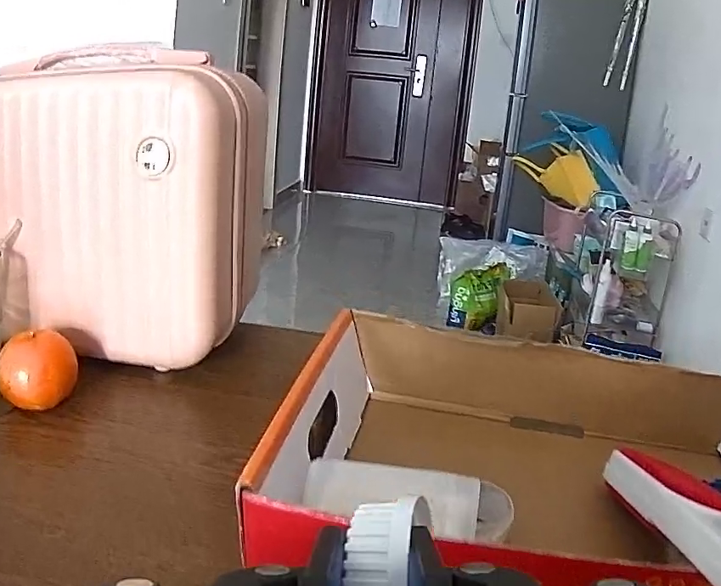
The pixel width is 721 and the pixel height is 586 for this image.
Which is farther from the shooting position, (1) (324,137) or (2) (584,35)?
(1) (324,137)

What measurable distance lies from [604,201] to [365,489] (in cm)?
211.4

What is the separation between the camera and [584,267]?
2.16 meters

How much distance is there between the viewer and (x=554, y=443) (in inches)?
17.36

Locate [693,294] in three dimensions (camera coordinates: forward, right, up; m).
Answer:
(1.680, 0.967, 0.022)

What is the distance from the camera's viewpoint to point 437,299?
2963mm

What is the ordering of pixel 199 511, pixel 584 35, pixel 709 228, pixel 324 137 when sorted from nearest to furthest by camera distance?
pixel 199 511 < pixel 709 228 < pixel 584 35 < pixel 324 137

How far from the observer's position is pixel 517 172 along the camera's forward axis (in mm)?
2886

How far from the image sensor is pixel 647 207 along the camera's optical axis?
2079mm

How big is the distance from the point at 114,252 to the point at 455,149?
14.284 feet

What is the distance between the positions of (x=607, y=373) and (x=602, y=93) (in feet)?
8.70

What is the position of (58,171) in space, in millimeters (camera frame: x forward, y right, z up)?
(431, -223, 96)

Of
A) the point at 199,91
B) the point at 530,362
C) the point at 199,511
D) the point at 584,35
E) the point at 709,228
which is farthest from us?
the point at 584,35

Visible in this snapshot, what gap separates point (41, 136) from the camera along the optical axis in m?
0.42

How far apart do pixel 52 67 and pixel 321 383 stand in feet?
1.26

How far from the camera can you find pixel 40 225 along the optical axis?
1.470 ft

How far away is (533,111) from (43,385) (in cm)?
275.1

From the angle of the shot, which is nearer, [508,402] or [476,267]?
[508,402]

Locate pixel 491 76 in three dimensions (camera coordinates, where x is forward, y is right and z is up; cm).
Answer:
(436.5, 92.5, 159.3)

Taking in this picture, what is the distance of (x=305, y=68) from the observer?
4472 millimetres

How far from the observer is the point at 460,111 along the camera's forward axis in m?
4.50

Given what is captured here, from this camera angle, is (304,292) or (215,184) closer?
(215,184)

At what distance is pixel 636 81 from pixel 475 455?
2.75 m
